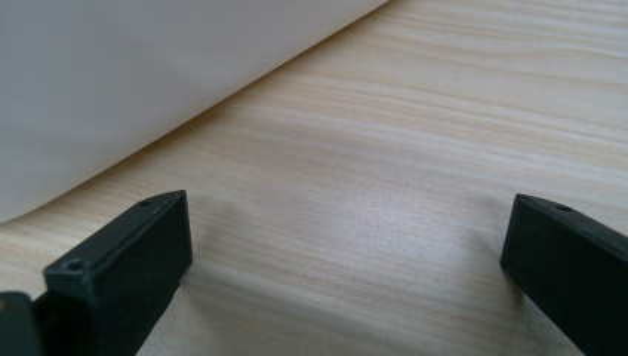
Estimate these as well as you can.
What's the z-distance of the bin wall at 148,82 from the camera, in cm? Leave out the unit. 12.3
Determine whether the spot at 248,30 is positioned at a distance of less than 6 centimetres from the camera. No
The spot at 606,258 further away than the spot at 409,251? No
